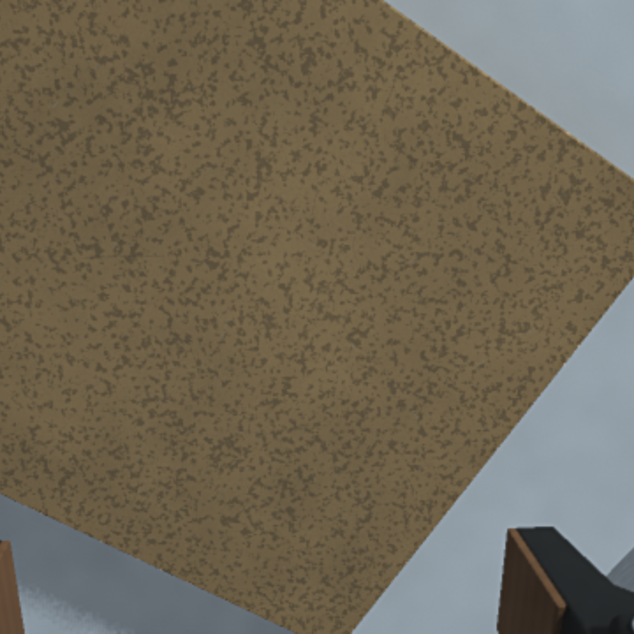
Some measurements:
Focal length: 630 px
What is the depth gap between the gripper fingertips and point x=240, y=594, along the approach direction only? Answer: ~110 mm
What is the depth gap between the gripper fingertips and the box at x=235, y=286, along the approach direction only? Answer: ~110 mm
You're looking through the wrist camera. How would you move to aim straight at the box at x=235, y=286? Answer: 5 mm to the left; 16 mm up
in gripper frame, up/down to point x=240, y=594? Answer: 96 mm down
teleop check: sideways distance from claw to point x=240, y=594? Answer: 4 mm to the left
